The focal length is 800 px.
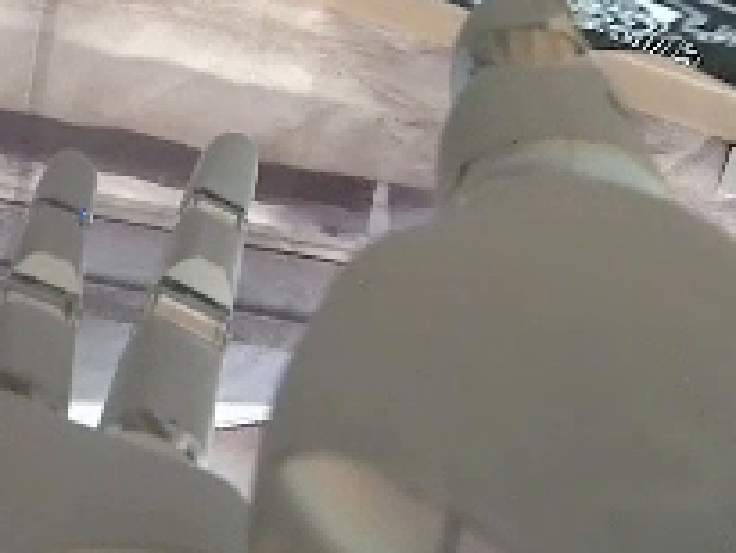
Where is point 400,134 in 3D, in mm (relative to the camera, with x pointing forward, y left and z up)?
(745, -21, 115)

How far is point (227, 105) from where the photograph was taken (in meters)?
0.669

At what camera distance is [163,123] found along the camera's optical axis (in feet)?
2.115

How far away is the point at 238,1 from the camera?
2.167 feet

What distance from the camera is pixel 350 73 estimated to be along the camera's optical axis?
2.356ft

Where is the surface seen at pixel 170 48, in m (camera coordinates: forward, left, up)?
(0.638, 0.158, 0.173)

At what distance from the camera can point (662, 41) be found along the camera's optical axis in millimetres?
285

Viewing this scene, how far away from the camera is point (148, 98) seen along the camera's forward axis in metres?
0.636

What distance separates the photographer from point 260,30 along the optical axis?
26.53 inches

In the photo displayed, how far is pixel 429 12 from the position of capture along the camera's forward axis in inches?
24.85

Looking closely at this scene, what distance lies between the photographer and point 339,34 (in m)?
0.709
